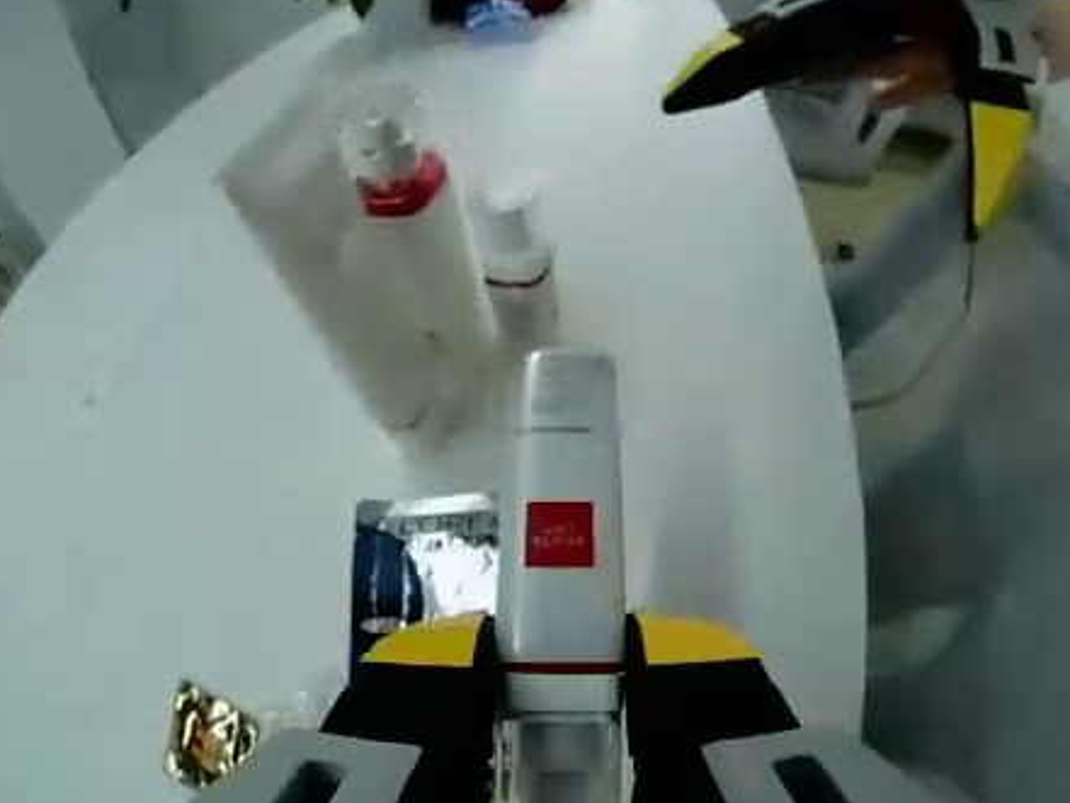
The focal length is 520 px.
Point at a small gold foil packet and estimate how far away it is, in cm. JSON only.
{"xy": [214, 733], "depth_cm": 18.8}
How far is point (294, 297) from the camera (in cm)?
16.3
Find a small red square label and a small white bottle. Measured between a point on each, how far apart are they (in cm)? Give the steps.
Small red square label: at (559, 527), depth ≈ 11.3 cm
Small white bottle: at (518, 258), depth ≈ 21.4 cm
Gap in the image plane ≈ 9.0 cm
Depth gap = 21.4 − 11.3 = 10.1 cm
Distance = √(gap in the image plane² + depth gap²) = √(9.0² + 10.1²) = 13.5 cm
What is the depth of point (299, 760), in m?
0.052
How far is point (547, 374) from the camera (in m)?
0.134
